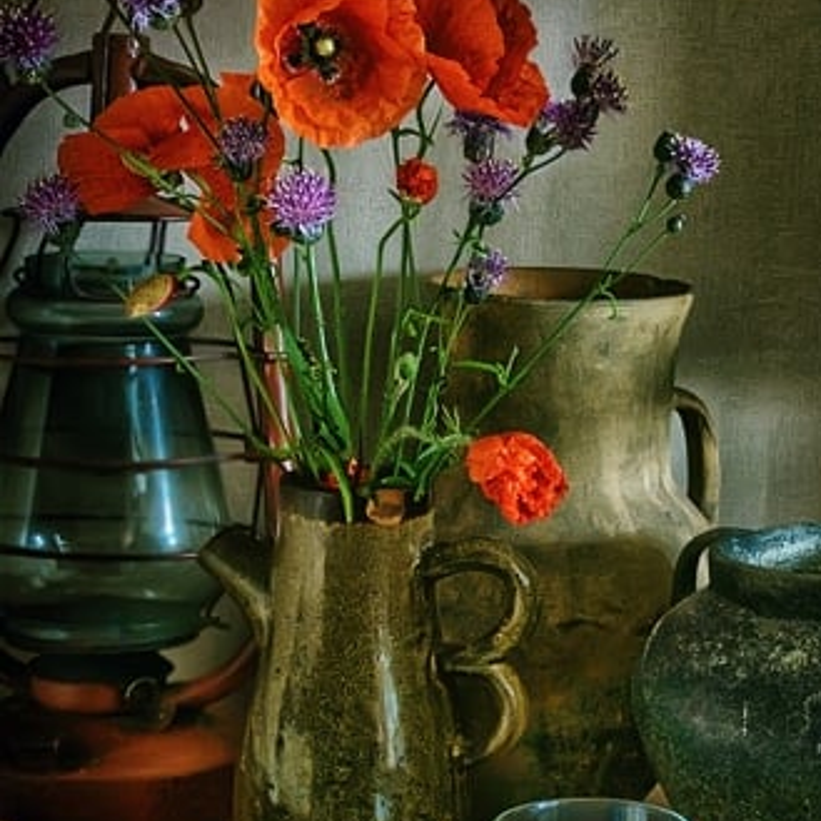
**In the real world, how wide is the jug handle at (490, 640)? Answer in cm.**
It measures about 4.1 centimeters.

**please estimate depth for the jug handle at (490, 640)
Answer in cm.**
Close to 142.9 centimeters.

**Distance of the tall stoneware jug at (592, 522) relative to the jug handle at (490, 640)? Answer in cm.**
Around 9.5 centimeters, point to point.

